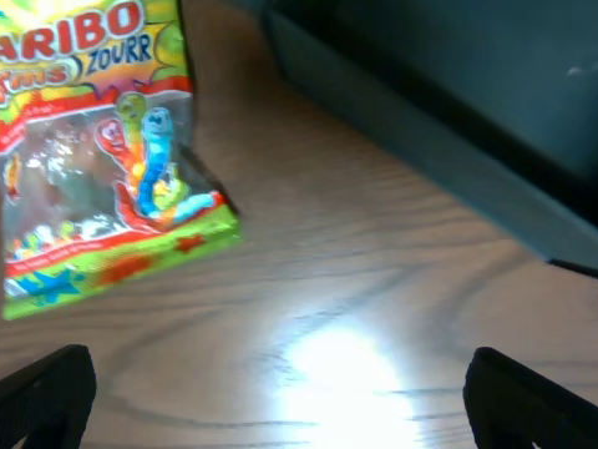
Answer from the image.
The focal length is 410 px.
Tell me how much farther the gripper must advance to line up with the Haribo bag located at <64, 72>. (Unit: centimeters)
Approximately 14.7 cm.

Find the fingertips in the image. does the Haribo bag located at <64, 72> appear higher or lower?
Higher.

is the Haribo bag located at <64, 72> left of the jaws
Yep.

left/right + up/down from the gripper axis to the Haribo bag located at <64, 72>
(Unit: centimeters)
10.7 cm to the left / 5.2 cm up.

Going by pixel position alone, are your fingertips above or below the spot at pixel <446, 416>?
Above.

